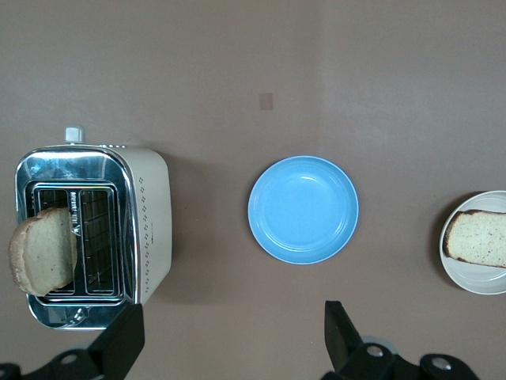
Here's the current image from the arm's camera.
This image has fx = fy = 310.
Operator: if the hand moves 500mm straight ahead, does it still fall short of the toaster at column 113, row 188
Reply YES or NO.
Robot: NO
Operator: Tool tip moves 800mm along its heading. Still short of the blue plate at column 303, row 206 afterwards? Reply YES or NO.
Robot: NO
Operator: How far left/right must the TCP travel to sit in line with the blue plate at column 303, row 206 in mm? Answer in a sentence.
Robot: The sideways correction needed to align the end effector with the blue plate at column 303, row 206 is 97mm right.
Operator: Robot, how far forward along the tool axis is the slice at column 43, row 252 from your fingertips in mm? Answer in a sentence.
Robot: Only counting the approach direction, the slice at column 43, row 252 is forward of the fingertip plane by 205mm.
Operator: what's the side-to-side gap from the fingers to the toaster at column 113, row 188
Use mm. Answer in a sentence.
Robot: Taken left-right from the claw, the toaster at column 113, row 188 is located 169mm left.
Operator: Could you work out how far sideways the hand needs to shift to line up with the slice at column 43, row 252 in mm? Answer in a sentence.
Robot: The left/right displacement of the slice at column 43, row 252 relative to the tool tip is 250mm left.
